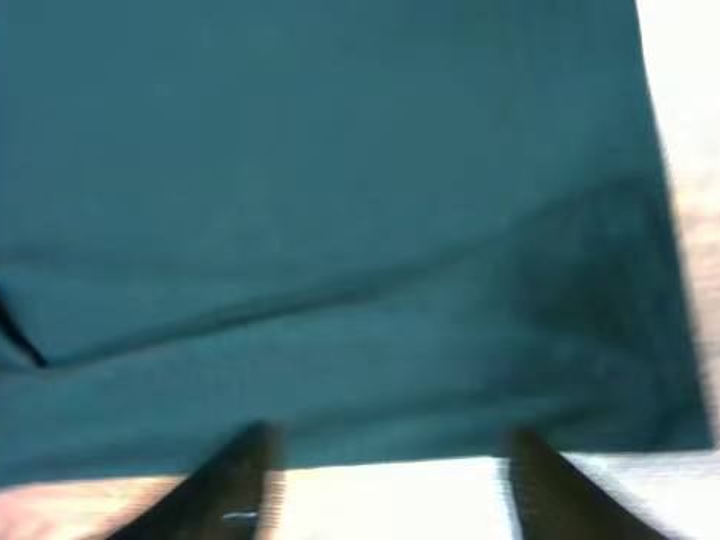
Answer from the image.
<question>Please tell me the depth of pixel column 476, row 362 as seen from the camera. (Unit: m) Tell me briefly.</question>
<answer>Maybe 0.235 meters.</answer>
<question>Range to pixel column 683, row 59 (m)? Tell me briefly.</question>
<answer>I'd estimate 0.181 meters.</answer>
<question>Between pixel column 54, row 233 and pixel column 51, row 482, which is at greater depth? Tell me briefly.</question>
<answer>The more distant is pixel column 51, row 482.</answer>
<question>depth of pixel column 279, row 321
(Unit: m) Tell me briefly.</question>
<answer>About 0.275 meters from the camera.</answer>
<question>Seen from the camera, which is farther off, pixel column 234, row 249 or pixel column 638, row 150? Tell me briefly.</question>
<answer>Pixel column 234, row 249 is the more distant one.</answer>
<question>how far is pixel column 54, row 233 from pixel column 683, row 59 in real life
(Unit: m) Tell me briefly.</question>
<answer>Around 0.365 meters, point to point.</answer>
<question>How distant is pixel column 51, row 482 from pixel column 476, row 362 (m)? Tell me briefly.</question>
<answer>Just about 0.348 meters.</answer>
